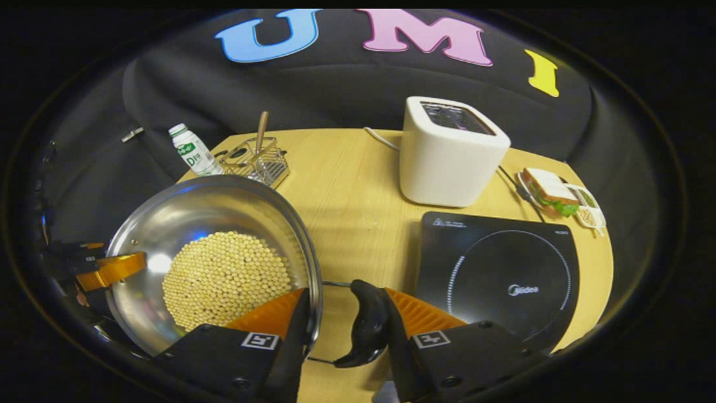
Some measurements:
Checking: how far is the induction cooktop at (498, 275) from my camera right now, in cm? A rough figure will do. 17 centimeters or so.
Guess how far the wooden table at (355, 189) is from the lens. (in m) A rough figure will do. Approximately 0.34 meters.
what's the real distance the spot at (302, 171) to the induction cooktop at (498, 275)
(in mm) Roughly 394 millimeters.
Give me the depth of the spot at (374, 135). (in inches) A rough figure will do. Estimated at 19 inches.
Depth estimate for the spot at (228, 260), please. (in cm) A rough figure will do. 17 centimeters or so.
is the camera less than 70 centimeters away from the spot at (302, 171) Yes.
